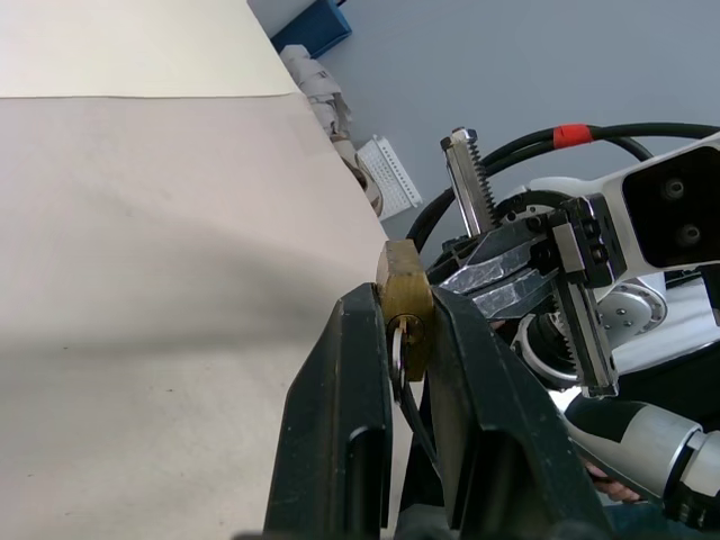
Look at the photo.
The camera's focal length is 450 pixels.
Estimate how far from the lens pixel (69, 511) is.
around 16.7 centimetres
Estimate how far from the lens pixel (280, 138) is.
around 50.0 centimetres
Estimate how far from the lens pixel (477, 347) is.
around 7.3 centimetres
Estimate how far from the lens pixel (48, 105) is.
around 24.5 centimetres
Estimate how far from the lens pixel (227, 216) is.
around 34.4 centimetres
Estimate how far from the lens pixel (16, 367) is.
around 17.4 centimetres
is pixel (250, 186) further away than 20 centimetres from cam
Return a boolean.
true
